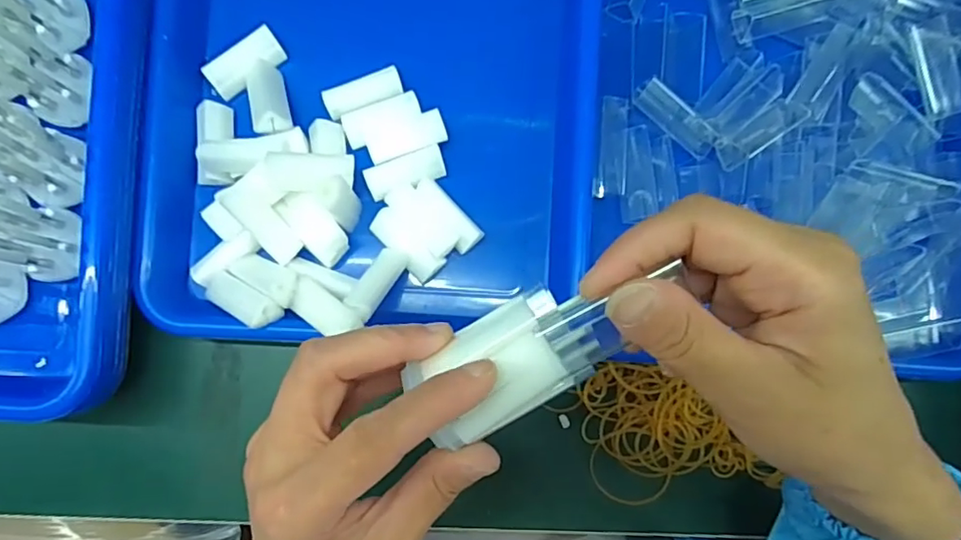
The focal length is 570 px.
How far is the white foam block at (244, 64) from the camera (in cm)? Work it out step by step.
Edge pixels: (211, 88), (279, 41)
Real size ≈ 4.8 cm
Apparent size = √((279 − 211)² + (88 − 41)²) = 83 px
Depth = focal length × real size / apparent size = 570 × 4.8 / 83 = 33.0 cm
